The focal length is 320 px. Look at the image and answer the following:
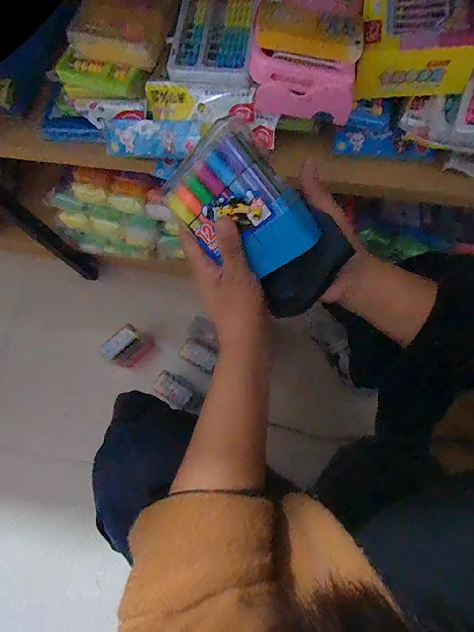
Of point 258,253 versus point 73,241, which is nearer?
point 258,253

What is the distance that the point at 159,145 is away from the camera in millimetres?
397

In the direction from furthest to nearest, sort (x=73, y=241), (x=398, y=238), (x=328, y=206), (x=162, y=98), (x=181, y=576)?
(x=73, y=241) > (x=398, y=238) > (x=162, y=98) > (x=328, y=206) > (x=181, y=576)

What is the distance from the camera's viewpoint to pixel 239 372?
0.284 meters

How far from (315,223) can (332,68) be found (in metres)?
0.186

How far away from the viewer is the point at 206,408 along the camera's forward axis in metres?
0.291

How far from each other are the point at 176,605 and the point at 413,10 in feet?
1.896

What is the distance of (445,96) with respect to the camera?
0.355 metres

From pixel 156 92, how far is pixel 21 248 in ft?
2.149

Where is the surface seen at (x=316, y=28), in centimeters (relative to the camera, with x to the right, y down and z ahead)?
(8.2, -29.4, 32.8)

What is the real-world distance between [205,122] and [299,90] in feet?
0.370

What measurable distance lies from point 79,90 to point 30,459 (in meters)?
0.860

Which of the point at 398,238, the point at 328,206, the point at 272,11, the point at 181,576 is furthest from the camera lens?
the point at 398,238

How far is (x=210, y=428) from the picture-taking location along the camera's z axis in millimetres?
281

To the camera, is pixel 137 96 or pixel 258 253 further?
pixel 137 96

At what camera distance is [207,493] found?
254mm

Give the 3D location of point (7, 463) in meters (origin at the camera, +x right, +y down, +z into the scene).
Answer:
(-0.585, 0.376, 0.818)

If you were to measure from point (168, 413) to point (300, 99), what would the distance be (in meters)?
0.532

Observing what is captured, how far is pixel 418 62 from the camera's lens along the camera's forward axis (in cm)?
33.4

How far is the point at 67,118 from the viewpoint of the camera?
43.7 centimetres

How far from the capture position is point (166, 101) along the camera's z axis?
0.381 meters

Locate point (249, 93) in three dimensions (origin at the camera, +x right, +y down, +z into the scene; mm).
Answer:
(14, -251, 362)

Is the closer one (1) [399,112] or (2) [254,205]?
(2) [254,205]
